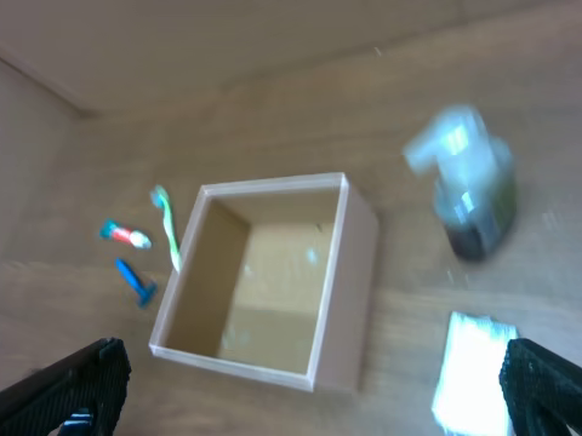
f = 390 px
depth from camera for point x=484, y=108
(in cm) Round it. 45 centimeters
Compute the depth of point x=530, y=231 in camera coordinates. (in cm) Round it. 37 centimeters
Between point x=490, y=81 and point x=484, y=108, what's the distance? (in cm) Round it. 4 centimeters
